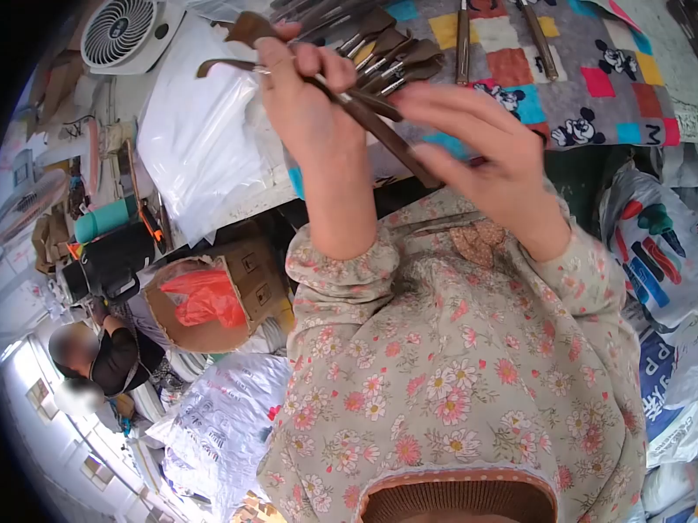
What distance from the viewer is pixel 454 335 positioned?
161 millimetres

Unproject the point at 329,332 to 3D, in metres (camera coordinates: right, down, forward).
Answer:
(-0.022, 0.073, 0.271)

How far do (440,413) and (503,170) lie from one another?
14.5cm

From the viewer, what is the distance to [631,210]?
33.6cm

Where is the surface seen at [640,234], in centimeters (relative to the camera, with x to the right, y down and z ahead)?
(58.4, -6.5, 29.4)

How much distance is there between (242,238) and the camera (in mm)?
713

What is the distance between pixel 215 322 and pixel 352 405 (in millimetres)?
688

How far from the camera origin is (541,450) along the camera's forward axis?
8.8 centimetres

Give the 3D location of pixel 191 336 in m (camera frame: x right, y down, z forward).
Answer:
(-0.574, 0.254, 0.814)

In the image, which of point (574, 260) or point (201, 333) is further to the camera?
point (201, 333)

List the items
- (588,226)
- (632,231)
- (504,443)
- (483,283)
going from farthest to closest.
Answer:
(588,226), (632,231), (483,283), (504,443)

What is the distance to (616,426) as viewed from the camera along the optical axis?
8.0 centimetres

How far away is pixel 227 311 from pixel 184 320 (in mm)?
204

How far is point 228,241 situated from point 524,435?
2.566 ft

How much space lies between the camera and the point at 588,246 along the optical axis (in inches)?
6.98

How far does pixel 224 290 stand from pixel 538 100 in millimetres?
745

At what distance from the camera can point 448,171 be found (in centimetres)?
15.6

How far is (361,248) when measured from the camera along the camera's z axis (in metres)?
0.257

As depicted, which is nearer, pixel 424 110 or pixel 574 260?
pixel 424 110

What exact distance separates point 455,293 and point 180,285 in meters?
0.767

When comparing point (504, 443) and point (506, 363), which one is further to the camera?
point (506, 363)

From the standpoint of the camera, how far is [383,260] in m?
0.268

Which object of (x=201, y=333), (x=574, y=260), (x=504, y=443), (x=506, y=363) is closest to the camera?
(x=504, y=443)
